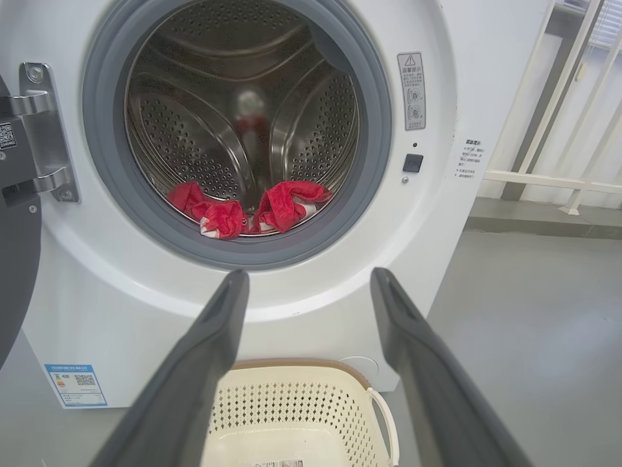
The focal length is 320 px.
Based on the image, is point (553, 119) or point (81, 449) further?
point (553, 119)

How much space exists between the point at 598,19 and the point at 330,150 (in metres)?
1.36

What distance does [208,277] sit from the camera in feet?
1.47

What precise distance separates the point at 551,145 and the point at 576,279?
707 mm

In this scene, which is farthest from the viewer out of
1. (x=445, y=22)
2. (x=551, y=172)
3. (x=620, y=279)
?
(x=551, y=172)

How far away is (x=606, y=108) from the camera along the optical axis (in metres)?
1.43

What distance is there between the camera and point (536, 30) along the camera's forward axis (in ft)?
1.12

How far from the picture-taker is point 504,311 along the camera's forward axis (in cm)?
96.8

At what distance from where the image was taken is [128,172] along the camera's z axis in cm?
37.9

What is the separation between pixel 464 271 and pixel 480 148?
875 mm

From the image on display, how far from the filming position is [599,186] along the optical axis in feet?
5.26

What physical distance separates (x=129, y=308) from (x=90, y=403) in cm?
23.9

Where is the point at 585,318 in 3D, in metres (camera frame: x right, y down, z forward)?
(0.880, 0.273, 0.972)

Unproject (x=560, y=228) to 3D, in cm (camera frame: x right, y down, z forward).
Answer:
(124.4, -2.4, 154.6)

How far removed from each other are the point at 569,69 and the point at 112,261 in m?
1.79

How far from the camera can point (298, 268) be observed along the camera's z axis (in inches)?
18.32

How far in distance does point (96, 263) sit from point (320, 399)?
16.56 inches

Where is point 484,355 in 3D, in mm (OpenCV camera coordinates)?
(449, 315, 791)

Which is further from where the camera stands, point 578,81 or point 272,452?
point 578,81

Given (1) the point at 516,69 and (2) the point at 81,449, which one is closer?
(1) the point at 516,69

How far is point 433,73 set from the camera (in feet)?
1.20

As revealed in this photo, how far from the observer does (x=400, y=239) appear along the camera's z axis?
45.4 cm

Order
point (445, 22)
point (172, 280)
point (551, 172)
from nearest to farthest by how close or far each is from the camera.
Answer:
point (445, 22) → point (172, 280) → point (551, 172)
